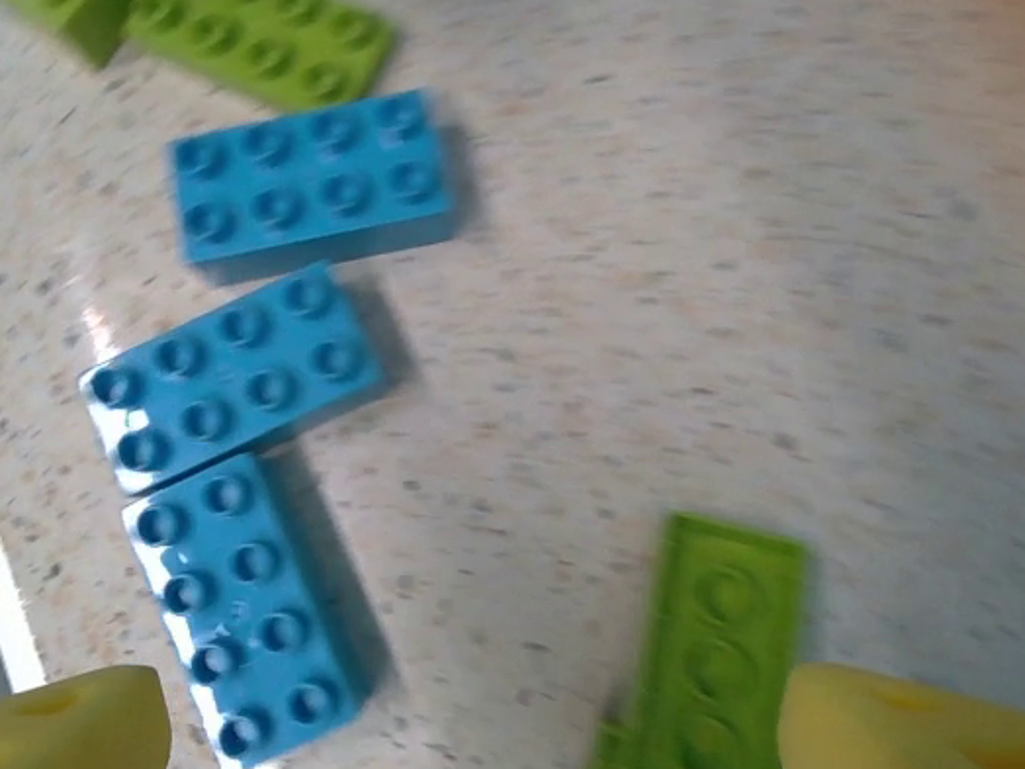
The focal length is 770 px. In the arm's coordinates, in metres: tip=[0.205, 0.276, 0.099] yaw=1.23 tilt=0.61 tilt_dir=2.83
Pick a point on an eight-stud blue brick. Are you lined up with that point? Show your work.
Eight-stud blue brick: pixel (276, 679)
Spot straight below the gripper: (480, 622)
Error right in the image ≈ -0.044 m
Error up in the image ≈ -0.009 m
Image right, in the arm's axes = (cos(yaw), sin(yaw)) = (cos(1.23), sin(1.23)) = (0.334, 0.942)
Image up, in the arm's axes = (-sin(yaw), cos(yaw)) = (-0.942, 0.334)
Move = error right × image right + error up × image up = -0.044 × (0.334, 0.942) + (-0.009) × (-0.942, 0.334) = (-0.006, -0.044) m
New position = tip + move = (0.205, 0.276) + (-0.006, -0.044) = (0.199, 0.232) m
Length of the move = √((-0.006)² + (-0.044)²) = 0.044 m
Lined up (within 0.02 m)? 0.044 ≥ 0.02, so no
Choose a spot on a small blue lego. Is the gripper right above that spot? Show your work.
Small blue lego: pixel (347, 180)
Spot straight below the gripper: (480, 622)
Error right in the image ≈ -0.030 m
Error up in the image ≈ 0.102 m
Image right, in the arm's axes = (cos(yaw), sin(yaw)) = (cos(1.23), sin(1.23)) = (0.334, 0.942)
Image up, in the arm's axes = (-sin(yaw), cos(yaw)) = (-0.942, 0.334)
Move = error right × image right + error up × image up = -0.030 × (0.334, 0.942) + 0.102 × (-0.942, 0.334) = (-0.106, 0.006) m
New position = tip + move = (0.205, 0.276) + (-0.106, 0.006) = (0.099, 0.282) m
Length of the move = √((-0.106)² + 0.006²) = 0.106 m
Lined up (within 0.02 m)? 0.106 ≥ 0.02, so no
